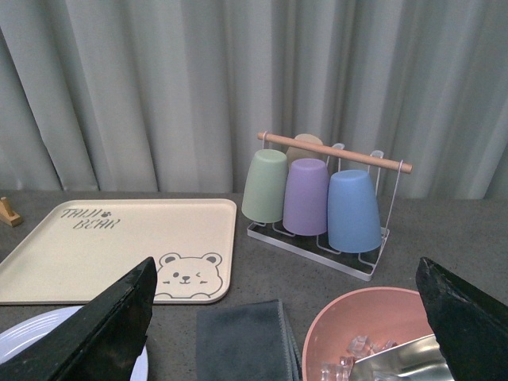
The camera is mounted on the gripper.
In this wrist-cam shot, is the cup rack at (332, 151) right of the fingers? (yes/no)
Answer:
yes
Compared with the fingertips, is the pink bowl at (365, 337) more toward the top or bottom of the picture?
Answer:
The pink bowl at (365, 337) is closer to the bottom edge than the fingertips.
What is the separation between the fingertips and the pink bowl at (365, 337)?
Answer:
Estimated at 31.2 cm.
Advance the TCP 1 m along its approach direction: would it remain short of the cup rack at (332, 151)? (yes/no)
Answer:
no
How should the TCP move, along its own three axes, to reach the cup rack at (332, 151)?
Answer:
Move 11.2 cm to the right, 11.9 cm down and 38.8 cm forward.
